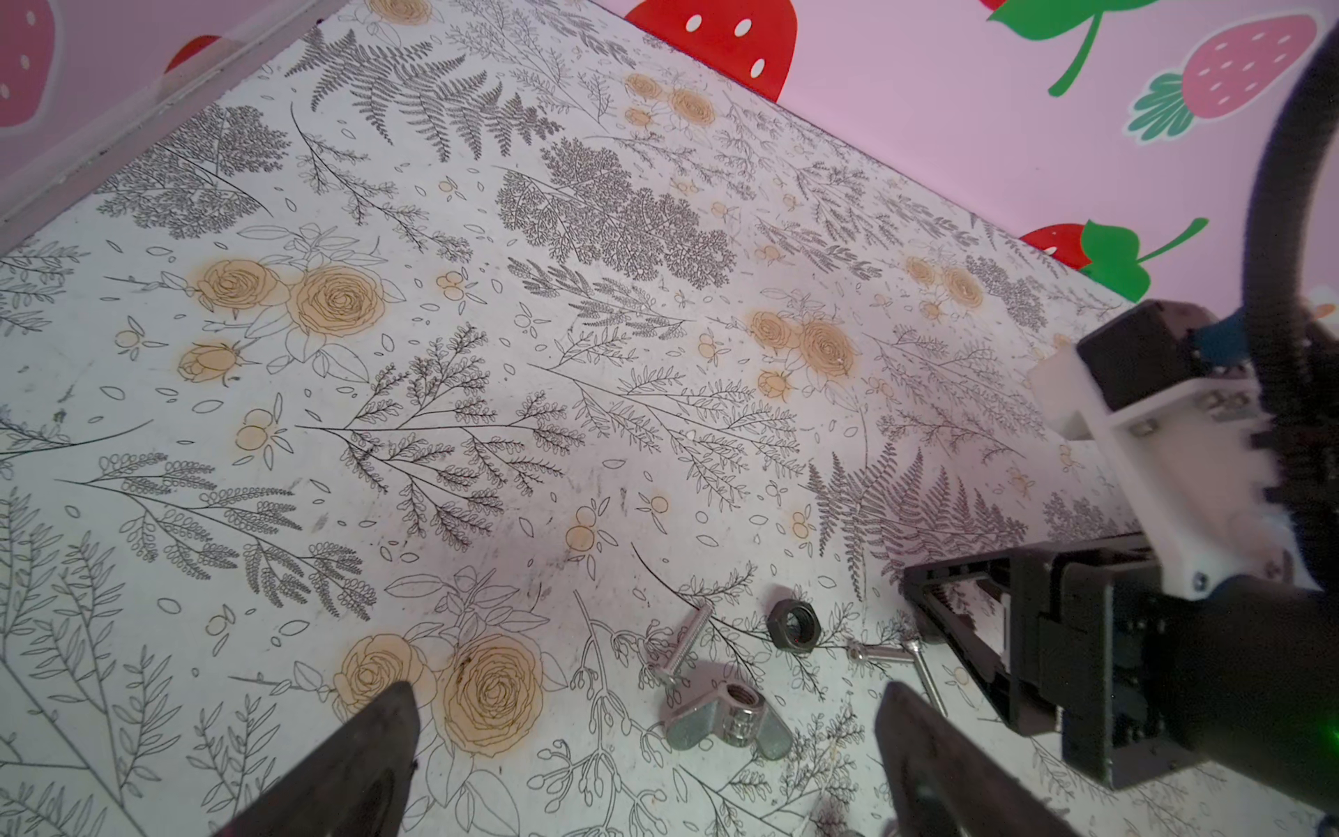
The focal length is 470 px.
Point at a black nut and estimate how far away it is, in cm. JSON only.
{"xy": [792, 620], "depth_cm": 22.3}
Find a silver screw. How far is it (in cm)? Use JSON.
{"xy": [667, 672], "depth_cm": 19.5}
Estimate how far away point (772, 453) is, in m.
0.263
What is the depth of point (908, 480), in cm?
28.4
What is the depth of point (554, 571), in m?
0.205
